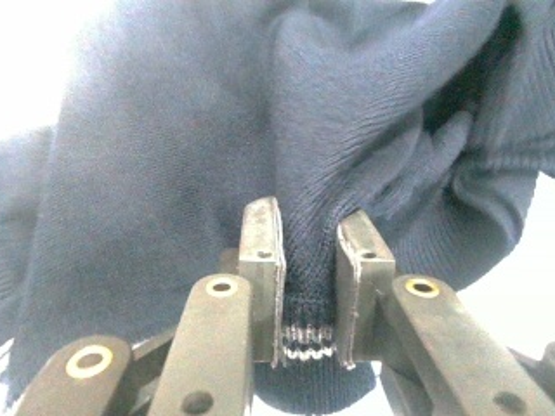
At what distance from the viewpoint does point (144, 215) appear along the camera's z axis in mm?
127

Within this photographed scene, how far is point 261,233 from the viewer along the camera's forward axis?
0.288ft

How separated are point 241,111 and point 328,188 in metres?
0.067

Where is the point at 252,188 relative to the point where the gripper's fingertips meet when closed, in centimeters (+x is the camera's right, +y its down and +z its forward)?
(-1.4, -1.5, 2.2)

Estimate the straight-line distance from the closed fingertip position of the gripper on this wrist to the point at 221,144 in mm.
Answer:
49

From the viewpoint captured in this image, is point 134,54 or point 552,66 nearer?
point 552,66

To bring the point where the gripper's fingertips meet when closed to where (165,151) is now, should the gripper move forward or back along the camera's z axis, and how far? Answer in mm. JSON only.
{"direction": "forward", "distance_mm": 23}

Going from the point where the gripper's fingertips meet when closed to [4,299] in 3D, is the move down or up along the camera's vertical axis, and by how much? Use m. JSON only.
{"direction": "down", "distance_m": 0.026}

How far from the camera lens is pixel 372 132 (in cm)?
9.8

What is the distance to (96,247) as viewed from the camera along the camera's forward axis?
120 millimetres

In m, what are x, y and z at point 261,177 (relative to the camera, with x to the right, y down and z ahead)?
(-0.006, -0.011, 0.137)

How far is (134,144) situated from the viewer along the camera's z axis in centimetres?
13.7

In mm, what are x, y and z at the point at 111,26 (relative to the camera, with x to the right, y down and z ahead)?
(-72, -79, 160)

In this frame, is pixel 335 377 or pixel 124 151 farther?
pixel 124 151

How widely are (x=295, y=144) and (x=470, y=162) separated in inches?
2.99

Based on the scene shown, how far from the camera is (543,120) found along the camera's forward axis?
134 millimetres

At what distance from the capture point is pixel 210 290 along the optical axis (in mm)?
71

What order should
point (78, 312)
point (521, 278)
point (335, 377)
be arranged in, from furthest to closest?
point (521, 278) → point (78, 312) → point (335, 377)

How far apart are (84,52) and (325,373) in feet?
0.515

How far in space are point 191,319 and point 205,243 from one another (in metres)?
0.074

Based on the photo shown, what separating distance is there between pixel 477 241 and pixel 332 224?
3.20 inches

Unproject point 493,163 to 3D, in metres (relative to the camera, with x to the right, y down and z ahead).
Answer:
(0.076, -0.016, 0.135)

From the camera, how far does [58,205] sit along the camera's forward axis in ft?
0.413

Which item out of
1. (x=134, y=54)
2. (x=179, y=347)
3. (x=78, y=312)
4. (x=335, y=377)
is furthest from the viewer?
(x=134, y=54)

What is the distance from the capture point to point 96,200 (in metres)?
0.126

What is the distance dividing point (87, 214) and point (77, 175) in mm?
17

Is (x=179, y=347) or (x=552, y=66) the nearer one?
(x=179, y=347)
